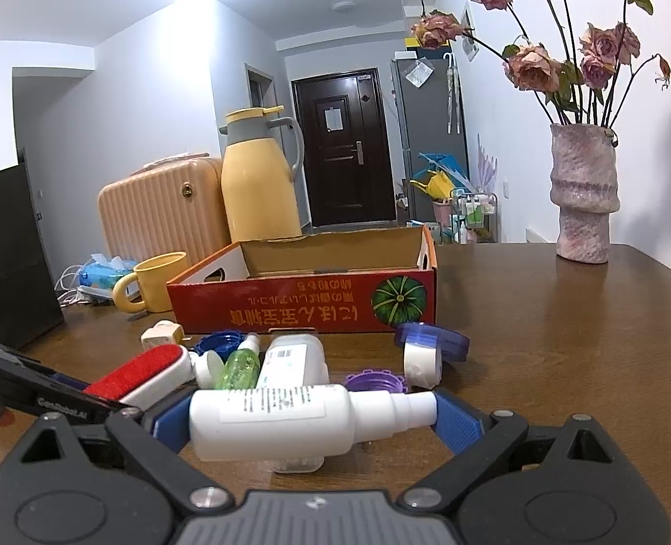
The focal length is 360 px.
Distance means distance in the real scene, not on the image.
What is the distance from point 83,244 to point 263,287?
399.4 centimetres

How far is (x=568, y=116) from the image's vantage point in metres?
0.502

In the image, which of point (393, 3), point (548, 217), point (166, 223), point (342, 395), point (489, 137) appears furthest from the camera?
point (393, 3)

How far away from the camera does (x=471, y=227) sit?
2.050 m

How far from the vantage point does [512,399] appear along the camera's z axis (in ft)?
0.840

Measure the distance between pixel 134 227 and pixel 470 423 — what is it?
2.523 feet

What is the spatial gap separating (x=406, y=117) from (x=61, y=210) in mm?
3767

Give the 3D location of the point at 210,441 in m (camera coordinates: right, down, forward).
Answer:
(-0.039, 0.053, 0.101)

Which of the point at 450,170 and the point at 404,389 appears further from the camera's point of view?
the point at 450,170

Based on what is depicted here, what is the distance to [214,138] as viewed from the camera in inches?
108.34

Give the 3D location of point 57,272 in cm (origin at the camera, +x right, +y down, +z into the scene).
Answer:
(-341.5, -8.3, 353.3)

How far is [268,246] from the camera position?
631 millimetres

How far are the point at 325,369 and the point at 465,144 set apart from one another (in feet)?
10.085

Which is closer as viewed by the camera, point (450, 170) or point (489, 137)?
point (489, 137)

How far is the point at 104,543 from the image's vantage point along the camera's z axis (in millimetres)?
34

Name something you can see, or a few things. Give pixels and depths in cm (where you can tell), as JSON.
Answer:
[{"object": "purple cap", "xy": [375, 383]}, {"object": "box", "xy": [302, 310], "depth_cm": 40.1}, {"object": "white spray bottle", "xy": [278, 417], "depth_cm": 10.8}]

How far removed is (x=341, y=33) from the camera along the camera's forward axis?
399.8cm

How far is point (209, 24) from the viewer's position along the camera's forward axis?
2522 mm
